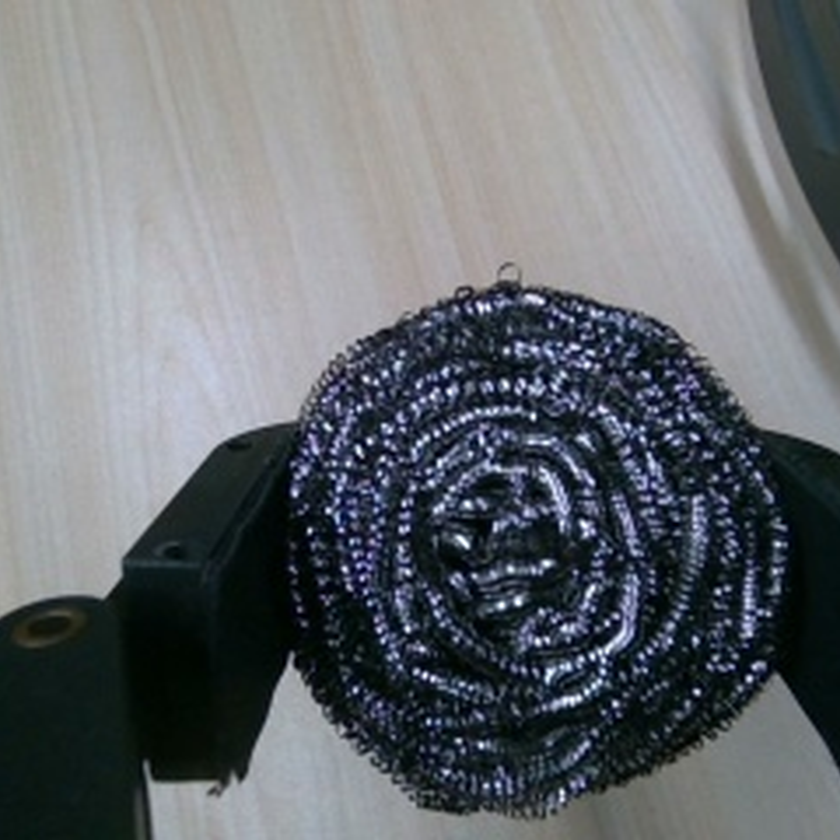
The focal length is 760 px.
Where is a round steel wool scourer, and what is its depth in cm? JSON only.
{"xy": [540, 540], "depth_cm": 7.9}
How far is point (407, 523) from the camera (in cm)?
8.0
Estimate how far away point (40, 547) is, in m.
0.189
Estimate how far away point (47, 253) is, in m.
0.207
